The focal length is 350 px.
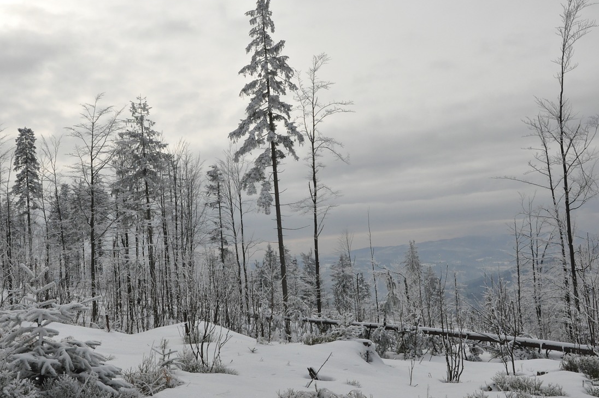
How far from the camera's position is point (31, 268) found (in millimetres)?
13260

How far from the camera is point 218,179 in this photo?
103ft

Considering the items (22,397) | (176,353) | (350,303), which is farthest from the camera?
(350,303)

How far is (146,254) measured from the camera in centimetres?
1765

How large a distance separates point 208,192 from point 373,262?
1806 centimetres

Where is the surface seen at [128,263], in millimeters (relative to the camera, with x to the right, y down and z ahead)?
(-9089, 3393, 18037)

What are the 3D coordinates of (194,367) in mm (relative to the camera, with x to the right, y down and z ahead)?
(-1624, 2585, 5294)

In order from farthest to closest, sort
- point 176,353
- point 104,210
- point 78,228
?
1. point 78,228
2. point 104,210
3. point 176,353

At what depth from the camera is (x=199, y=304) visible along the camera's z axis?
6890mm

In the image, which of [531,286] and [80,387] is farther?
[531,286]

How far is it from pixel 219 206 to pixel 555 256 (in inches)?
950

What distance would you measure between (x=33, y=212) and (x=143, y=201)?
13330mm

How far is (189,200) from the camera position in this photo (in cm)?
1888

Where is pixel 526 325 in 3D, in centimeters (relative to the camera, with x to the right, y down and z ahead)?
(1705, 953, 2757)

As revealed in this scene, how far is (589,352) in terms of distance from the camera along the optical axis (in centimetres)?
791

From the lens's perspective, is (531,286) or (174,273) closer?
(174,273)

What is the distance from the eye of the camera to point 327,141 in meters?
17.4

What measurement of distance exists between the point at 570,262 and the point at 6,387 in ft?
63.8

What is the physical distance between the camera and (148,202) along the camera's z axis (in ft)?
75.8

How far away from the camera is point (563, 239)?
17.8m

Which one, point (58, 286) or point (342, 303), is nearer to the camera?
point (58, 286)

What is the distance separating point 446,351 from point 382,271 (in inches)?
343

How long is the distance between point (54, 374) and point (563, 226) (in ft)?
63.7
